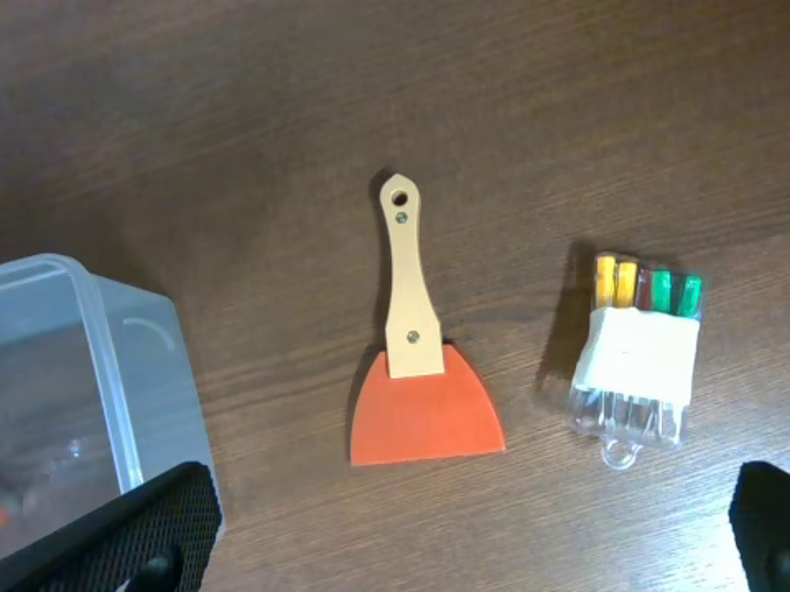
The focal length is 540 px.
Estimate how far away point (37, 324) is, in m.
0.34
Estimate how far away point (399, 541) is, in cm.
33.7
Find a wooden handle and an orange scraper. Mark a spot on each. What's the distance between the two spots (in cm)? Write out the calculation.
Wooden handle: at (413, 329), depth: about 33.4 cm
Orange scraper: at (425, 413), depth: about 33.7 cm
Offset in the image plane: about 5.3 cm
Depth offset = 33.7 - 33.4 = 0.3 cm
Distance = sqrt(offset in the image plane^2 + depth offset^2) = sqrt(5.3^2 + 0.3^2) = 5.3 cm
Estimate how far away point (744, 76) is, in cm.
36.4
